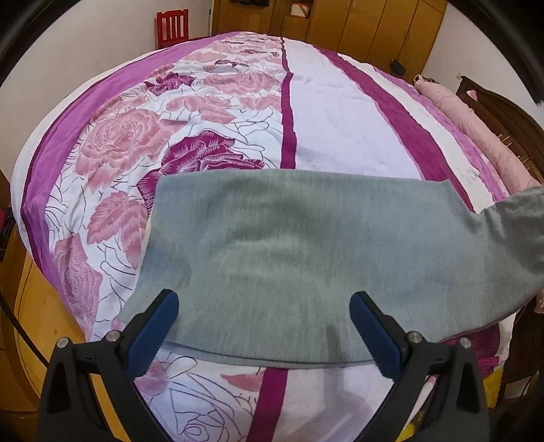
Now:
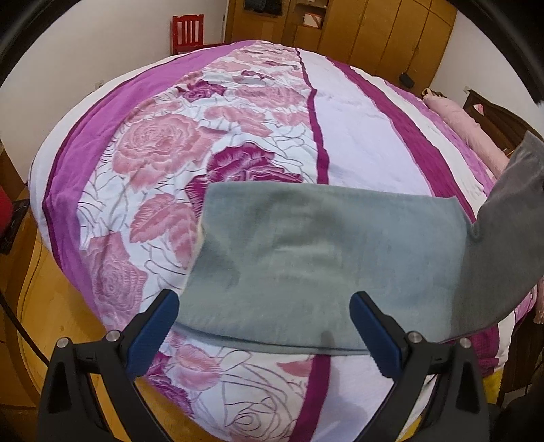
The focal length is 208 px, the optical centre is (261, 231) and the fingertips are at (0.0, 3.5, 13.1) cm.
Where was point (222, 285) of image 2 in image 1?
[169, 286]
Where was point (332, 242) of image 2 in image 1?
[296, 235]
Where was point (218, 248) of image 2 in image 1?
[165, 246]
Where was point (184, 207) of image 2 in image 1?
[136, 204]
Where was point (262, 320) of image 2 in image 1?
[206, 326]
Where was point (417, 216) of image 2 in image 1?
[404, 202]
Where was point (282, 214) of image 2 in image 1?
[237, 205]
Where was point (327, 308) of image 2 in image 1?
[283, 314]
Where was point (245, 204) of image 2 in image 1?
[196, 196]
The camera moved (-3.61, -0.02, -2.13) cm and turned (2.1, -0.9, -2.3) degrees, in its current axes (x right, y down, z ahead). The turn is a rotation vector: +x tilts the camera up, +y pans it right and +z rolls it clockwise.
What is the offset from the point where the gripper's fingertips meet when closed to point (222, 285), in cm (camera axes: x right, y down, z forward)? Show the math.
In image 1: (169, 286)
Lens distortion: too large to triangulate
Depth by eye: about 15.6 cm
Right of the camera: about -3.1 cm
Down from the camera: about 4.2 cm
Offset = (right, down, depth) - fingertips = (-3.1, 4.2, 15.6) - (0.0, 3.5, 13.1) = (-3.1, 0.7, 2.5) cm
Would closing now pinch that exact spot? no
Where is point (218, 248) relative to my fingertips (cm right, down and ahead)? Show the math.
In image 1: (165, 246)
Lens distortion: too large to triangulate
Depth by eye: about 17.1 cm
Right of the camera = (x - centre x) * depth / focal length = (218 - 261) * 17.1 / 208 = -3.5 cm
Down from the camera = (y - centre y) * depth / focal length = (248 - 231) * 17.1 / 208 = 1.4 cm
Offset = (right, down, depth) - fingertips = (-3.5, 1.4, 17.1) - (0.0, 3.5, 13.1) = (-3.5, -2.1, 4.0) cm
Would closing now pinch that exact spot? no
